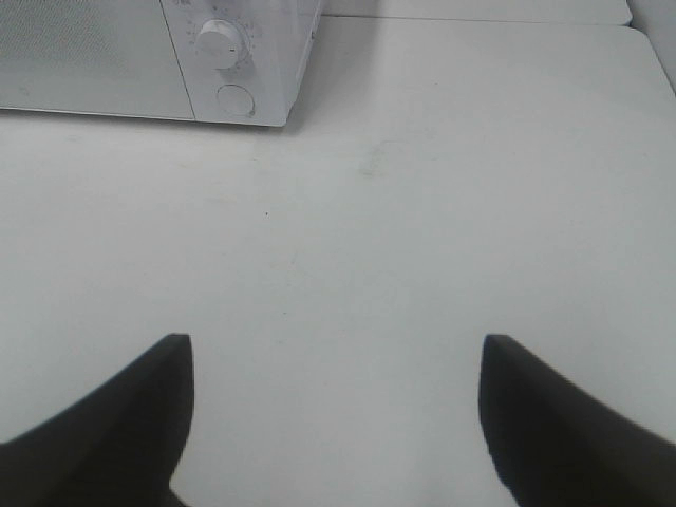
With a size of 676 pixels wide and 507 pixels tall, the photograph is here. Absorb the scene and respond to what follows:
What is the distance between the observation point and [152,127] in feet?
1.80

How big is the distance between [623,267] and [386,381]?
0.702 feet

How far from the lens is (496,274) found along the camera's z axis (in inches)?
16.45

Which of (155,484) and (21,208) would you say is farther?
(21,208)

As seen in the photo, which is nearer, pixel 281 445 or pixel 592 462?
pixel 592 462

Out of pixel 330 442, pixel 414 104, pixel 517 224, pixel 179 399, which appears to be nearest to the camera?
pixel 179 399

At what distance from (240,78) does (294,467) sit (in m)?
0.33

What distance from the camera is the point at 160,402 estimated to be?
9.5cm

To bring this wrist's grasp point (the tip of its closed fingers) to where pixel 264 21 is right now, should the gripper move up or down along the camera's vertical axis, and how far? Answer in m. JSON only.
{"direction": "up", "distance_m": 0.205}

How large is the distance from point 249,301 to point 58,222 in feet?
0.65

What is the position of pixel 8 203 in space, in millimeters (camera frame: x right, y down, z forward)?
(-299, -27, 484)

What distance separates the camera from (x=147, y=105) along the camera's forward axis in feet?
1.71

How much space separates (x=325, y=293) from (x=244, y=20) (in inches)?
9.21

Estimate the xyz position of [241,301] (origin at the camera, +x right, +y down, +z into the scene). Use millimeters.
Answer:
(-75, 54, 409)

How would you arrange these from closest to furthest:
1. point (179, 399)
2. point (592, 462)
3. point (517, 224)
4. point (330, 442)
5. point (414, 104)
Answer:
point (592, 462) → point (179, 399) → point (330, 442) → point (517, 224) → point (414, 104)

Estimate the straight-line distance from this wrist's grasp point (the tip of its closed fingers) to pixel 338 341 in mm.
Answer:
268

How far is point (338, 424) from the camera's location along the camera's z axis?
1.133 feet

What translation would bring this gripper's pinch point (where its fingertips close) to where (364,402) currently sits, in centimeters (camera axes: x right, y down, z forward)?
(1.8, 8.3, 23.3)

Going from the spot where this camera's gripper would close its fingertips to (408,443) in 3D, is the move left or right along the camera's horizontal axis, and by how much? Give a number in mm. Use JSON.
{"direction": "right", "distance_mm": 44}

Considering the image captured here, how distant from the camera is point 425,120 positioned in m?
0.55

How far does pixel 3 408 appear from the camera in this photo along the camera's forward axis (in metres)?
0.36

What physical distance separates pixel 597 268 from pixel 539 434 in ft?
1.20

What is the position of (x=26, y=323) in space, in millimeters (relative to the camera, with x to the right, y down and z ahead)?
(-235, 69, 402)

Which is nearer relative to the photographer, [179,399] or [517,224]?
[179,399]

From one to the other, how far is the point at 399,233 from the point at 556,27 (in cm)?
39.3

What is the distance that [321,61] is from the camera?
62.0 cm

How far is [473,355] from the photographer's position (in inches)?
14.69
